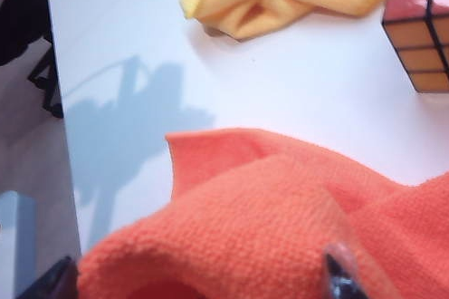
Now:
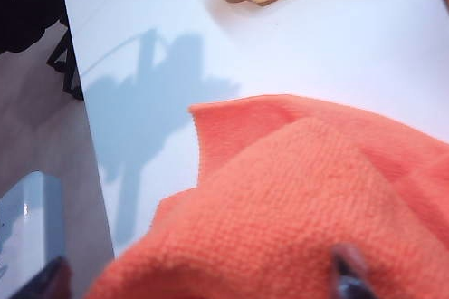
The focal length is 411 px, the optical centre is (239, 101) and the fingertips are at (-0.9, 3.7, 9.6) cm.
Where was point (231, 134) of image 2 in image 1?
[204, 163]
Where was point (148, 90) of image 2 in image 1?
[127, 115]
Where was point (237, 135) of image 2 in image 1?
[209, 164]
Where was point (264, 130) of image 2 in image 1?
[235, 162]
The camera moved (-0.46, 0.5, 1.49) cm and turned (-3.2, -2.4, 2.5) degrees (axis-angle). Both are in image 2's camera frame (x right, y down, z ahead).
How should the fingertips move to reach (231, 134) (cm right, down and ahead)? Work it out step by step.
In image 1: (204, 163)
Lens distortion: small
Without the rotation = (204, 163) rotated by (3.2, 2.4, -2.5) degrees = (224, 141)
Disparity in x = 224 − 231 = -7 px, too small to triangulate
Estimated depth ≈ 22.7 cm
Right of the camera = (x − centre x) × depth ÷ focal length = (231 − 239) × 22.7 ÷ 411 = -0.4 cm
Down from the camera = (y − centre y) × depth ÷ focal length = (134 − 101) × 22.7 ÷ 411 = 1.8 cm
From the fingertips = (right, down, depth) − fingertips = (-0.4, 1.8, 22.7) − (-0.9, 3.7, 9.6) = (0.5, -1.9, 13.1) cm
Would the fingertips close on that exact spot? no
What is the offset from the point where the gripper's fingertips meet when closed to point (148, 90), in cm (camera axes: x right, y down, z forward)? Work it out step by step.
In image 1: (127, 115)
Lens distortion: small
Without the rotation = (127, 115) rotated by (3.2, 2.4, -2.5) degrees = (146, 96)
Disparity in y = 96 − 90 = 6 px, too small to triangulate
Estimated depth ≈ 33.7 cm
Right of the camera = (x − centre x) × depth ÷ focal length = (148 − 239) × 33.7 ÷ 411 = -7.5 cm
Down from the camera = (y − centre y) × depth ÷ focal length = (90 − 101) × 33.7 ÷ 411 = -0.9 cm
From the fingertips = (right, down, depth) − fingertips = (-7.5, -0.9, 33.7) − (-0.9, 3.7, 9.6) = (-6.6, -4.6, 24.1) cm
Would the fingertips close on that exact spot? no
